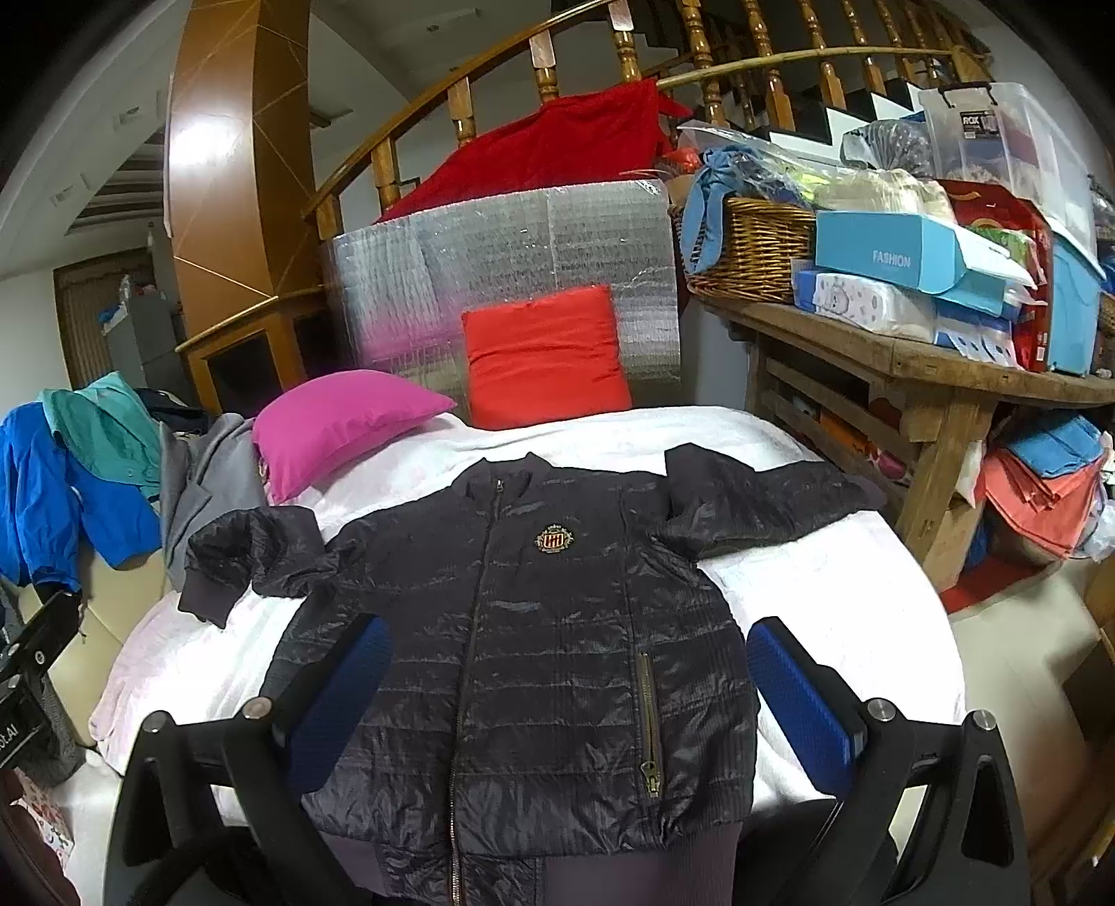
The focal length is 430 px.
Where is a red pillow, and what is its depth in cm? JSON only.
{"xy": [543, 359], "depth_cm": 104.5}
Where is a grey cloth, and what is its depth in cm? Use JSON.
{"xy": [210, 473], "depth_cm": 72.1}
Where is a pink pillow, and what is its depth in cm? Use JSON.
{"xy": [339, 417], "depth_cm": 72.3}
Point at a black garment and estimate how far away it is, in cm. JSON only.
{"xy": [566, 700], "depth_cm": 35.0}
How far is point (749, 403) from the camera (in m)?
1.262
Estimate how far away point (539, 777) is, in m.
0.292
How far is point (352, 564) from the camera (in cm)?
54.6
